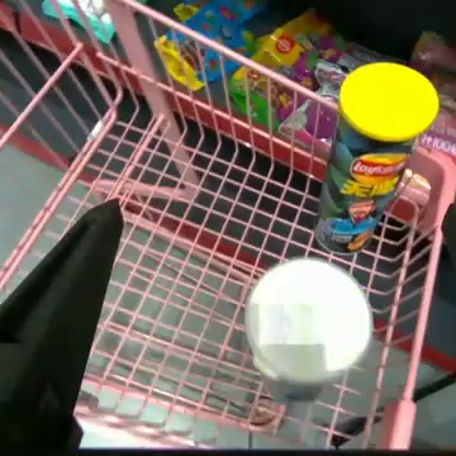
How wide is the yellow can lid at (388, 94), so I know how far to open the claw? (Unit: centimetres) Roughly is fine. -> 7 cm
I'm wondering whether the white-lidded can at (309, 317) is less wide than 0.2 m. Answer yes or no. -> Yes
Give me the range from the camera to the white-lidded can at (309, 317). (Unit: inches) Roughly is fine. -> 9 in
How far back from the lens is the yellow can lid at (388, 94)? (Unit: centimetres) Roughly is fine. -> 29 cm
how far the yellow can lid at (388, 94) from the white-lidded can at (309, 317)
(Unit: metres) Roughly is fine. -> 0.18 m
